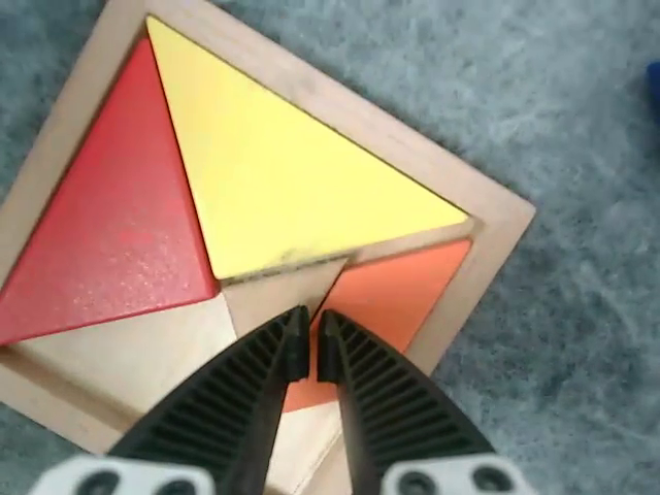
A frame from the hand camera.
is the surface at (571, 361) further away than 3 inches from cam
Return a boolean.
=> True
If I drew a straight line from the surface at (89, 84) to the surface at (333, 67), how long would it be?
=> Approx. 2.5 inches.
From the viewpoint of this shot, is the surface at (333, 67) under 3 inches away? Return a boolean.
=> False
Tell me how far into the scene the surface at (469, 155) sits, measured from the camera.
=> Approx. 5.1 inches.
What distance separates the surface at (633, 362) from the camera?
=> Approx. 5.3 inches.
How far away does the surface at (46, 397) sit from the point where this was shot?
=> Approx. 5.2 inches.
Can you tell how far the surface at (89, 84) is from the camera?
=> Approx. 4.8 inches.
